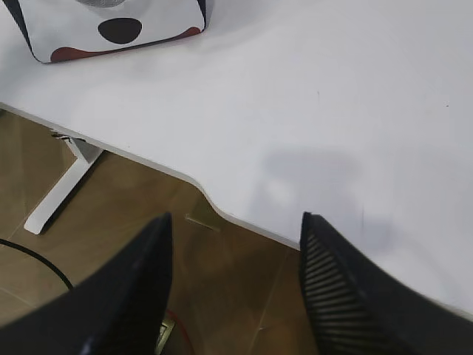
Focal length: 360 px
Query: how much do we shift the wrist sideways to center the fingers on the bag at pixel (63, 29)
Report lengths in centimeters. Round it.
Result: left by 21 centimeters
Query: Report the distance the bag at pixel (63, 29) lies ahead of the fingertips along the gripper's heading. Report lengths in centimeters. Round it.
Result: around 40 centimeters
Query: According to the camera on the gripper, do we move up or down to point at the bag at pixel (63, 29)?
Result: up
